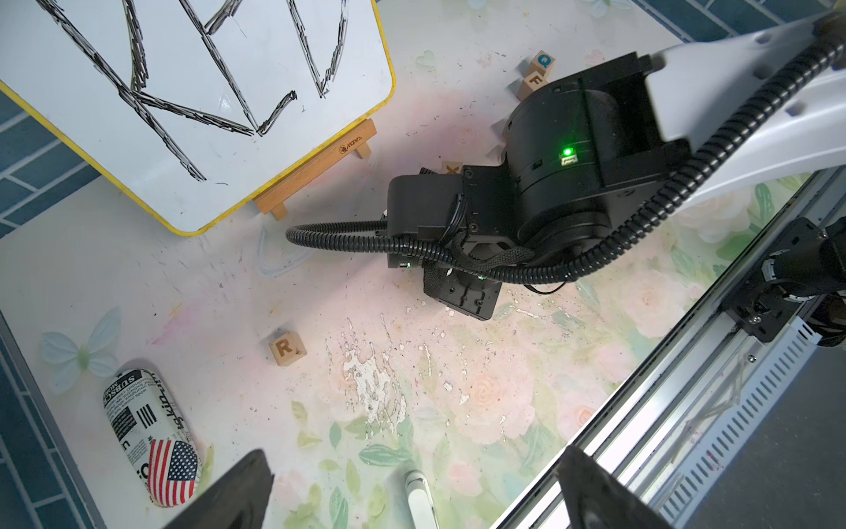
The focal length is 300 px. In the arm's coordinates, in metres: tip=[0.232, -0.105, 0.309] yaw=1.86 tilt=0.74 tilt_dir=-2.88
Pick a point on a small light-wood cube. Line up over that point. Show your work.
Small light-wood cube: at (286, 348)
Going straight down, the gripper lands at: (408, 391)
Gap right in the picture ≈ -0.150 m
Gap up in the picture ≈ 0.050 m
Picture right, in the arm's axes = (cos(yaw), sin(yaw)) = (cos(1.86), sin(1.86)) = (-0.285, 0.958)
Picture up, in the arm's axes = (-sin(yaw), cos(yaw)) = (-0.958, -0.285)
Move = gap right × picture right + gap up × picture up = -0.150 × (-0.285, 0.958) + 0.050 × (-0.958, -0.285) = (-0.005, -0.158) m
New position = tip + move = (0.232, -0.105) + (-0.005, -0.158) = (0.227, -0.263) m
Length of the move = √((-0.005)² + (-0.158)²) = 0.158 m
Lined up before the move (within 0.02 m)? 0.158 ≥ 0.02, so no
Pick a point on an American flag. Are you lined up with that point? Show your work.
American flag: at (172, 480)
Going straight down, the gripper lands at: (408, 391)
Gap right in the picture ≈ -0.263 m
Gap up in the picture ≈ -0.085 m
Picture right, in the arm's axes = (cos(yaw), sin(yaw)) = (cos(1.86), sin(1.86)) = (-0.285, 0.958)
Picture up, in the arm's axes = (-sin(yaw), cos(yaw)) = (-0.958, -0.285)
Move = gap right × picture right + gap up × picture up = -0.263 × (-0.285, 0.958) + (-0.085) × (-0.958, -0.285) = (0.156, -0.228) m
New position = tip + move = (0.232, -0.105) + (0.156, -0.228) = (0.388, -0.333) m
Length of the move = √(0.156² + (-0.228)²) = 0.276 m
Lined up (within 0.02 m)? 0.276 ≥ 0.02, so no
